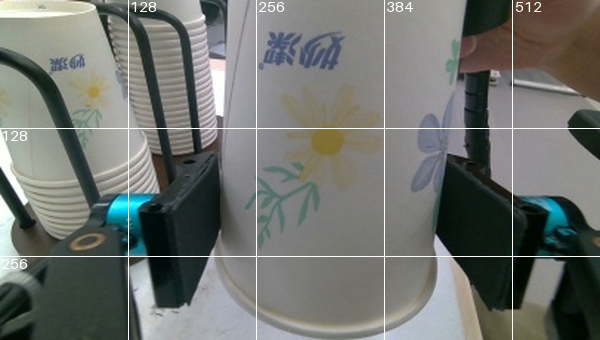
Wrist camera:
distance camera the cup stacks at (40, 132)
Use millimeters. about 155 millimeters
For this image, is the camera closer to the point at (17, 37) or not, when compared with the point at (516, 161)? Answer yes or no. yes
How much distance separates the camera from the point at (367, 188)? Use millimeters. about 75 millimeters
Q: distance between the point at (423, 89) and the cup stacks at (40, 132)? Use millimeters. about 176 millimeters
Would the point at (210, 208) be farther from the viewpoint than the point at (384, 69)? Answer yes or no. yes
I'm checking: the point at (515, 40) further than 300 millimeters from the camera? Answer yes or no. no
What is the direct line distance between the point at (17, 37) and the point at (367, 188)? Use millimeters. about 160 millimeters
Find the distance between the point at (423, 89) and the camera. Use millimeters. about 72 millimeters
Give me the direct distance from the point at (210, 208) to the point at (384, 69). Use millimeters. about 59 millimeters
